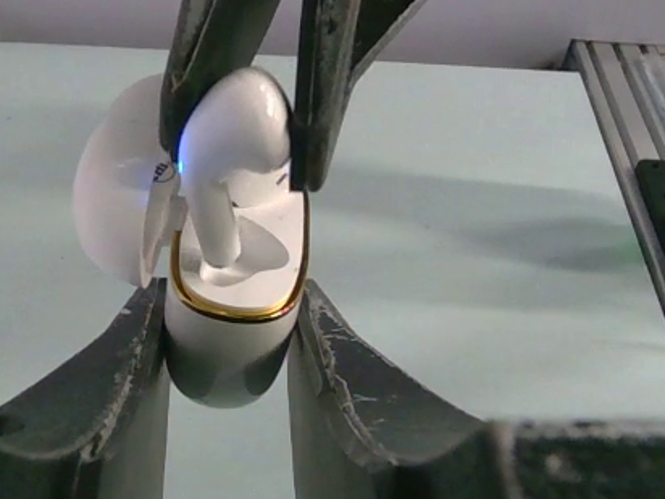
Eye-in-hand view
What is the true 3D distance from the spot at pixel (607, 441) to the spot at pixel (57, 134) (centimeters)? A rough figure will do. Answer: About 71 centimeters, straight-line.
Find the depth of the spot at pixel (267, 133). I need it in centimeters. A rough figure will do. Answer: Approximately 9 centimeters.
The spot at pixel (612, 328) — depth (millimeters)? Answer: It's 567 millimeters away.
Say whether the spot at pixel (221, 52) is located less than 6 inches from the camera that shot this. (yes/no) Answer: yes
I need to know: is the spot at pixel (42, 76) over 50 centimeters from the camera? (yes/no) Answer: yes
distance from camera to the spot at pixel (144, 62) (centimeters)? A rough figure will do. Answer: 76 centimeters from the camera.
